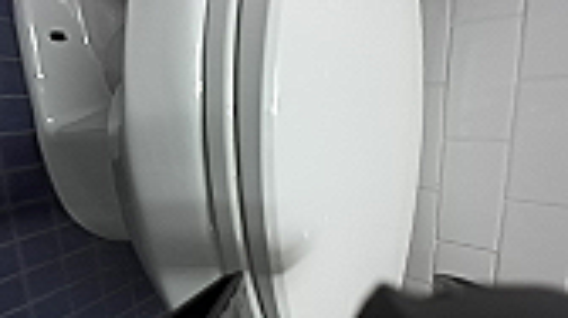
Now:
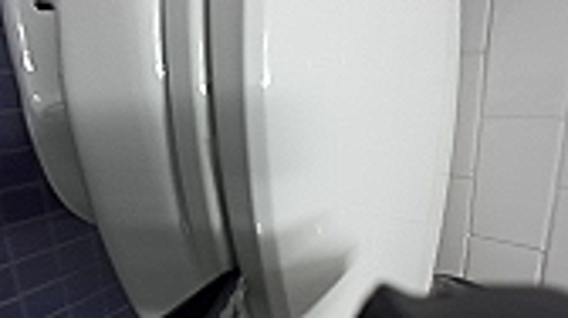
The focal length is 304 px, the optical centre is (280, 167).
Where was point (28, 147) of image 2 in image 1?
[39, 163]
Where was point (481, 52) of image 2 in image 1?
[442, 83]
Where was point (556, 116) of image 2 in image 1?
[502, 139]
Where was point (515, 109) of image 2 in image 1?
[471, 133]
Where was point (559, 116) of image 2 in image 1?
[505, 139]
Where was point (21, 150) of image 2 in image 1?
[33, 167]
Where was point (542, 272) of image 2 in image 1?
[495, 271]
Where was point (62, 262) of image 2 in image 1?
[68, 270]
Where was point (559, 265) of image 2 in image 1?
[509, 264]
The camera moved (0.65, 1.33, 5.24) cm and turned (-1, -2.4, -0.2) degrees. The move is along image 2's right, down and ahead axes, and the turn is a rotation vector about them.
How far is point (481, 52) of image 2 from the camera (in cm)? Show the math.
In image 1: (442, 83)
Lens distortion: small
With the camera's turn undone = (442, 83) rotated by (1, 2.4, 0.2) degrees = (460, 76)
Shift in y = 76 - 52 = 24 px
Pixels from centre = 76 - 167 = -91 px
Depth = (focal length * move down - pixels from centre * move ahead) / shift = (304 * 1.33 - (-91) * 5.24) / 24 = (404.32 - (-476.84)) / 24 = 881.16 / 24 = 36.7 cm
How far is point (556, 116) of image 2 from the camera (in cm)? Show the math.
In image 1: (502, 139)
Lens distortion: small
With the camera's turn undone = (502, 139) rotated by (1, 2.4, 0.2) degrees = (523, 133)
Shift in x = 523 - 556 = -33 px
Pixels from centre = 523 - 280 = 243 px
Depth = (focal length * move right - pixels from centre * move ahead) / shift = (304 * 0.65 - 243 * 5.24) / (-33) = (197.6 - 1273.32) / (-33) = -1075.72 / (-33) = 32.6 cm
